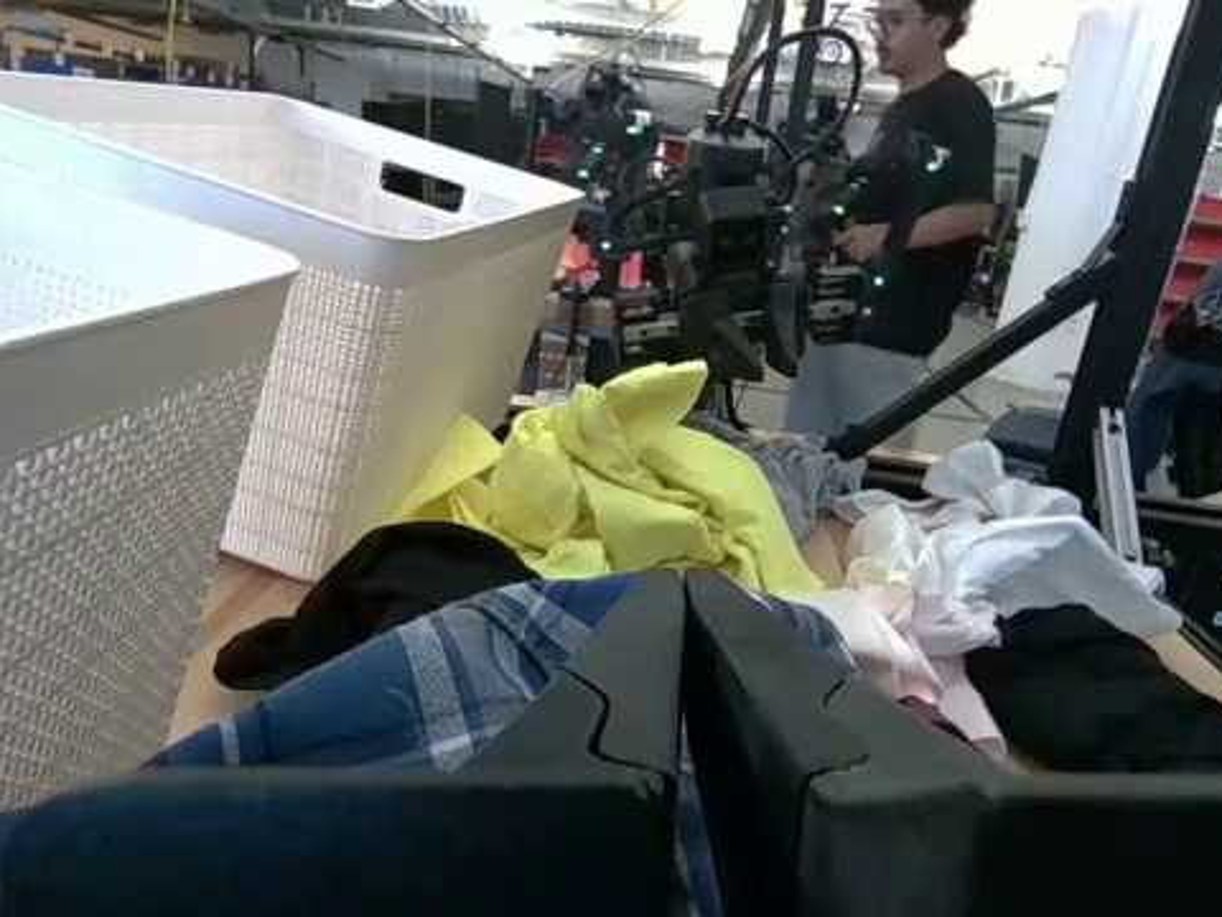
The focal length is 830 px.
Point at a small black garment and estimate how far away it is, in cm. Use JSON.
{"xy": [421, 564], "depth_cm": 37.9}
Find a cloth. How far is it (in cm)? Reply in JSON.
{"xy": [614, 495], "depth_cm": 47.2}
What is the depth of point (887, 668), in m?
0.389
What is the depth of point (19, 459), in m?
0.147
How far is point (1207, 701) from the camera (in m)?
0.392
